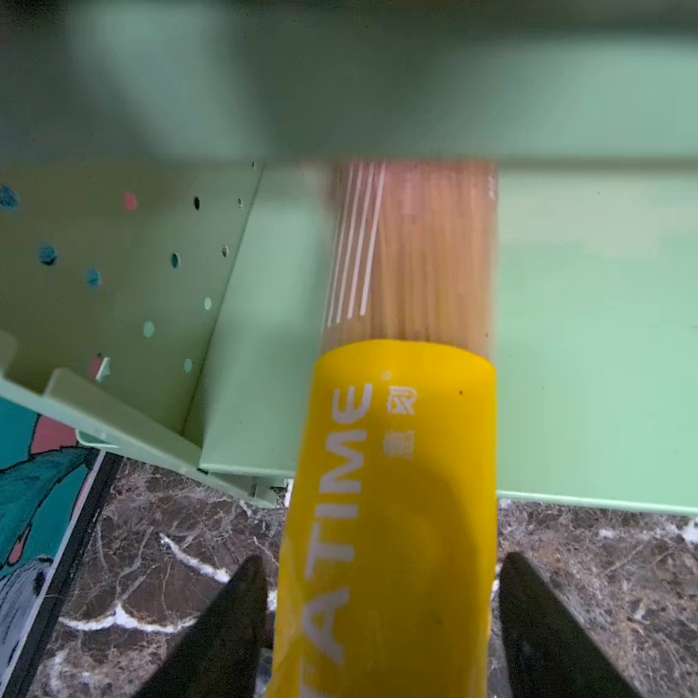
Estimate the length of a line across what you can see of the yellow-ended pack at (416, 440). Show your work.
True size ~ 5.5 cm
Edges: (303, 433), (496, 446)
Apparent size = sqrt((496 - 303)**2 + (446 - 433)**2) = 193 px
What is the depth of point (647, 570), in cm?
24.4
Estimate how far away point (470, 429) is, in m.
0.11
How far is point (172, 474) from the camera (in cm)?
29.5
